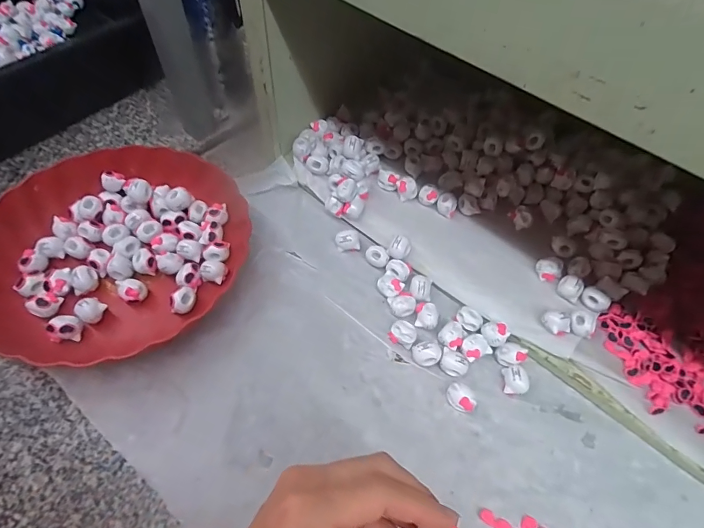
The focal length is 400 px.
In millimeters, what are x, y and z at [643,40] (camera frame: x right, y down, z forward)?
(133, -102, 183)

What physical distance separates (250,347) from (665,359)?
14.96 inches

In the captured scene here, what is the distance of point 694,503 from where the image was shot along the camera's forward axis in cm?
32.0

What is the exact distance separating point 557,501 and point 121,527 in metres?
0.334

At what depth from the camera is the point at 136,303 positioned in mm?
387

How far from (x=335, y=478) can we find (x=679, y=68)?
0.250m

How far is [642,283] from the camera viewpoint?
1.311 ft

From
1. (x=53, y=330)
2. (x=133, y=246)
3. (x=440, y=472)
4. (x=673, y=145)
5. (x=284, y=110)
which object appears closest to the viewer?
(x=673, y=145)

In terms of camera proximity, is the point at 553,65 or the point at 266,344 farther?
the point at 266,344

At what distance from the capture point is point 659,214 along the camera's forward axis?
0.450m

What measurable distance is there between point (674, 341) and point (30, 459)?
1.865 ft

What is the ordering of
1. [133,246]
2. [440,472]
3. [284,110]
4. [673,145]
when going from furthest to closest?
1. [284,110]
2. [133,246]
3. [440,472]
4. [673,145]

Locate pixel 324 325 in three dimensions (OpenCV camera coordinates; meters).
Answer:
(-0.026, 0.059, 0.388)

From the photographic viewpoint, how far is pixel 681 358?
370mm

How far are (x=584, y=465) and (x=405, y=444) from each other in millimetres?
150

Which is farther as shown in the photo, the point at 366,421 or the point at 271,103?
the point at 271,103

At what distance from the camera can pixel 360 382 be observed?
364mm

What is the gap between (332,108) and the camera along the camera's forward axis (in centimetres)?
51.6

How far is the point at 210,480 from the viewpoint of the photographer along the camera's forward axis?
312 millimetres

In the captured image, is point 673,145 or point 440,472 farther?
point 440,472

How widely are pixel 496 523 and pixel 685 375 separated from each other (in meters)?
0.219

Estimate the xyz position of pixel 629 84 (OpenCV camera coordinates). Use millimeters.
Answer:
(135, -87, 196)

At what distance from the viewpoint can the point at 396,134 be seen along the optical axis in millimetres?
502
